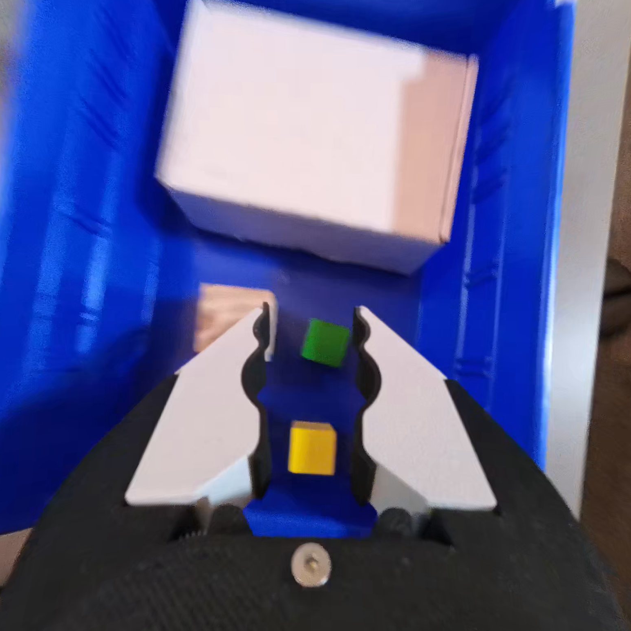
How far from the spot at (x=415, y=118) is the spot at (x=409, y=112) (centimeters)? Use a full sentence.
The distance of the spot at (x=409, y=112) from the spot at (x=415, y=118) is about 0.4 centimeters.
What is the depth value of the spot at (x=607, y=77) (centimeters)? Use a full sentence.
Along the camera's viewing axis, the spot at (x=607, y=77) is 26.3 centimeters out.
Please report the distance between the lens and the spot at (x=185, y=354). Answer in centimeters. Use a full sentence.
As far as I can tell, the spot at (x=185, y=354) is 21.7 centimeters from the camera.
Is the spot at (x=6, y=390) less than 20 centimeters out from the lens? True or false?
True
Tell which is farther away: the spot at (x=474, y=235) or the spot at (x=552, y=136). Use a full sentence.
Given the spot at (x=474, y=235) and the spot at (x=552, y=136), the farther one from the lens is the spot at (x=474, y=235).
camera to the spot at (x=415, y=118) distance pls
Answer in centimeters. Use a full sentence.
The spot at (x=415, y=118) appears at a camera distance of 18.7 centimeters.
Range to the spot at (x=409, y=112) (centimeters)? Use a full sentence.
The spot at (x=409, y=112) sits 18.7 centimeters from the camera.
